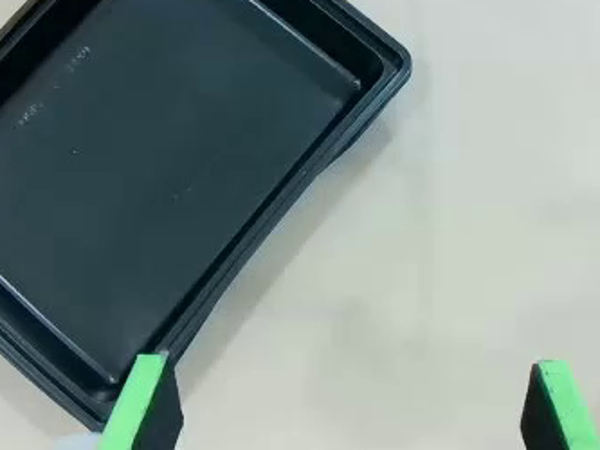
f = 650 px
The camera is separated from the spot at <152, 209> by 26.0cm.
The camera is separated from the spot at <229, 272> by 23.3cm.
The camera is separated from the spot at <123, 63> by 26.5cm.
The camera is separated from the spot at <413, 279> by 26.8cm.
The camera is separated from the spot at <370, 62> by 25.6cm.
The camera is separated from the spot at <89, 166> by 26.0cm.
